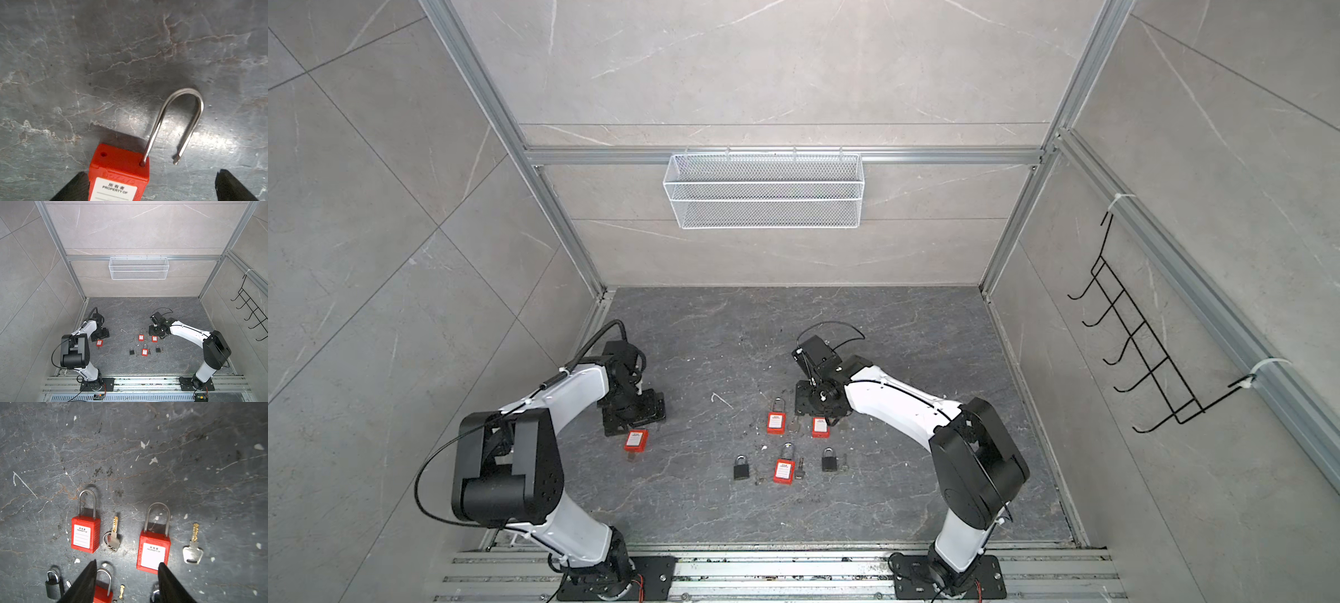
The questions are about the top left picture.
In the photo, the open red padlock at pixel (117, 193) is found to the left of the gripper.
